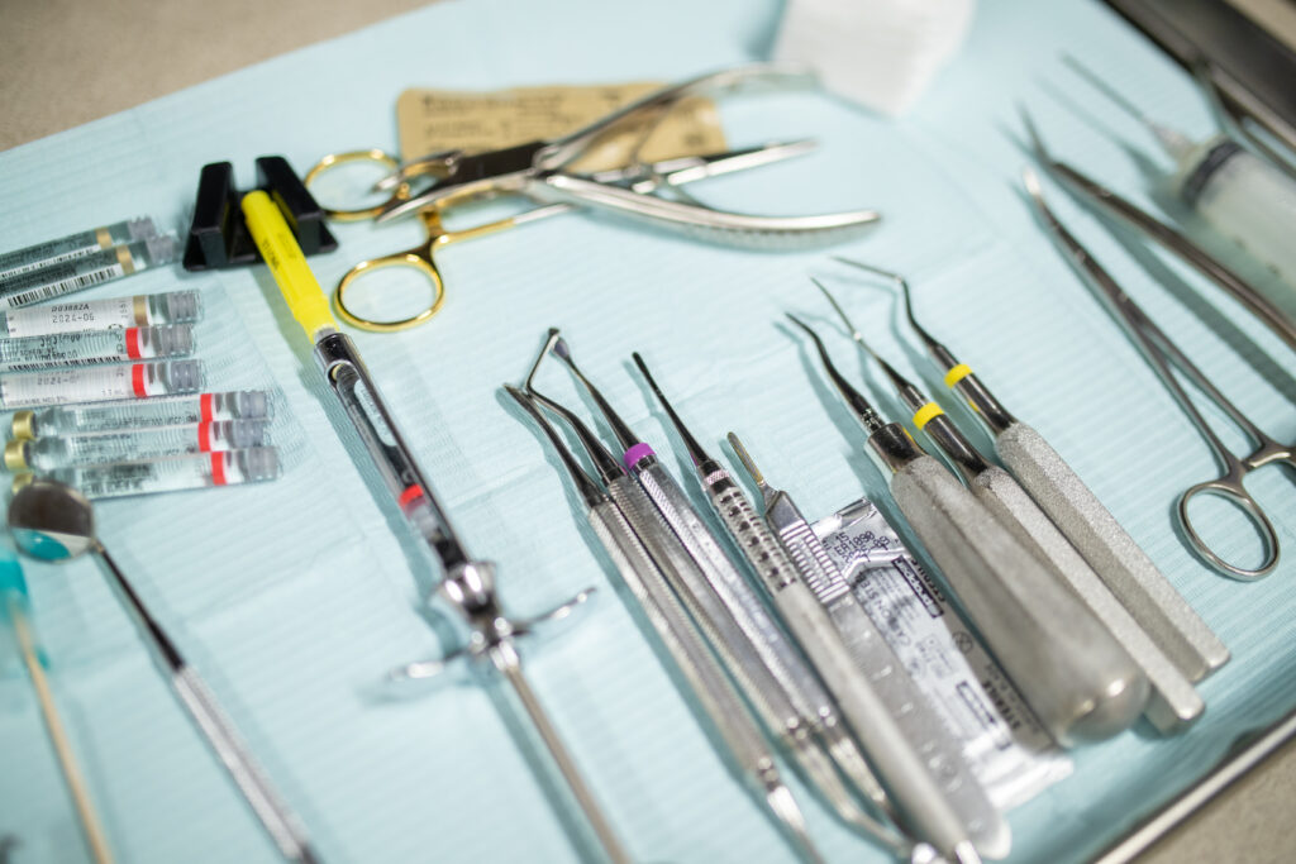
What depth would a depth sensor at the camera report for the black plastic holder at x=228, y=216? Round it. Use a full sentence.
The black plastic holder at x=228, y=216 is at a depth of 0.36 meters.
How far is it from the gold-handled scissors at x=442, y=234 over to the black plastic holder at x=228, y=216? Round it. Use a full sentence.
The distance from the gold-handled scissors at x=442, y=234 to the black plastic holder at x=228, y=216 is 0.06 meters.
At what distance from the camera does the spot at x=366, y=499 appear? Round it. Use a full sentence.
The distance from the camera to the spot at x=366, y=499 is 0.33 meters.
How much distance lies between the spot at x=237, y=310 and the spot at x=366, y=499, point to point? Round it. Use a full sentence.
Taking depth into account, the spot at x=237, y=310 and the spot at x=366, y=499 are 0.07 meters apart.
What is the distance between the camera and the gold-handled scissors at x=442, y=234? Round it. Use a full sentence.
The depth at the gold-handled scissors at x=442, y=234 is 0.38 meters.
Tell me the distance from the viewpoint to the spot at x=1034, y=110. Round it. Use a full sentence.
Judging by eye, the spot at x=1034, y=110 is 0.44 meters from the camera.
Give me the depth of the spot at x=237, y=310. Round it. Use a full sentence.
Looking through the camera, the spot at x=237, y=310 is about 0.36 meters away.
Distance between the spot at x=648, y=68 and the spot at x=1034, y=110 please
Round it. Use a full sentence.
The spot at x=1034, y=110 lies at a distance from the spot at x=648, y=68 of about 0.13 meters.
